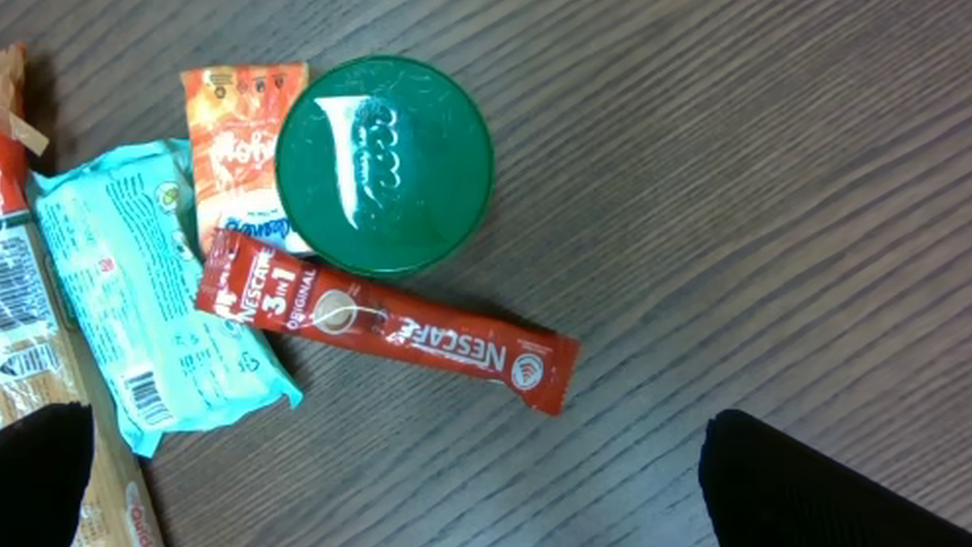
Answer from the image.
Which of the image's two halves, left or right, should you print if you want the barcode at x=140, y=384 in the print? left
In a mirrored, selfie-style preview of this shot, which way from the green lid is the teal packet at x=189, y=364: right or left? right
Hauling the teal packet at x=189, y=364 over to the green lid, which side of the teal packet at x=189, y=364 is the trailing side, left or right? left
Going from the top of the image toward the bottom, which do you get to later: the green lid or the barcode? the barcode
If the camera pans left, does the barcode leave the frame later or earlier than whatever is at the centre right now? later
